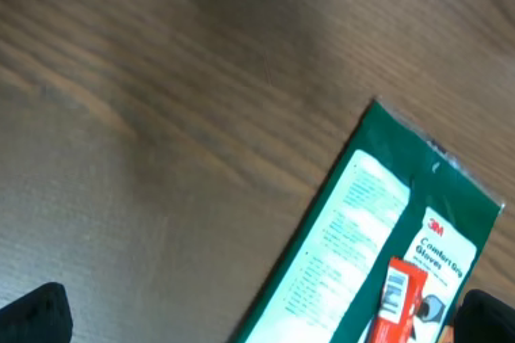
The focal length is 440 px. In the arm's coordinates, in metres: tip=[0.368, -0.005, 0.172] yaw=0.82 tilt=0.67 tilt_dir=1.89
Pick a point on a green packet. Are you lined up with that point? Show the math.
Green packet: pixel (400, 206)
Where the gripper would land if lowered straight down: (154, 248)
Gap right in the picture ≈ 0.166 m
Gap up in the picture ≈ 0.028 m
Picture right, in the arm's axes = (cos(yaw), sin(yaw)) = (cos(0.82), sin(0.82)) = (0.682, 0.731)
Picture up, in the arm's axes = (-sin(yaw), cos(yaw)) = (-0.731, 0.682)
Move = gap right × picture right + gap up × picture up = 0.166 × (0.682, 0.731) + 0.028 × (-0.731, 0.682) = (0.093, 0.140) m
New position = tip + move = (0.368, -0.005) + (0.093, 0.140) = (0.461, 0.135) m
Distance to move = √(0.093² + 0.140²) = 0.168 m
Lined up (within 0.02 m)? 0.168 ≥ 0.02, so no
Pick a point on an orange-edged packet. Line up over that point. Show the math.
Orange-edged packet: pixel (405, 277)
Where the gripper would land if lowered straight down: (154, 248)
Gap right in the picture ≈ 0.167 m
Gap up in the picture ≈ -0.021 m
Picture right, in the arm's axes = (cos(yaw), sin(yaw)) = (cos(0.82), sin(0.82)) = (0.682, 0.731)
Picture up, in the arm's axes = (-sin(yaw), cos(yaw)) = (-0.731, 0.682)
Move = gap right × picture right + gap up × picture up = 0.167 × (0.682, 0.731) + (-0.021) × (-0.731, 0.682) = (0.129, 0.108) m
New position = tip + move = (0.368, -0.005) + (0.129, 0.108) = (0.497, 0.103) m
Distance to move = √(0.129² + 0.108²) = 0.168 m
Lined up before moving (within 0.02 m)? 0.168 ≥ 0.02, so no
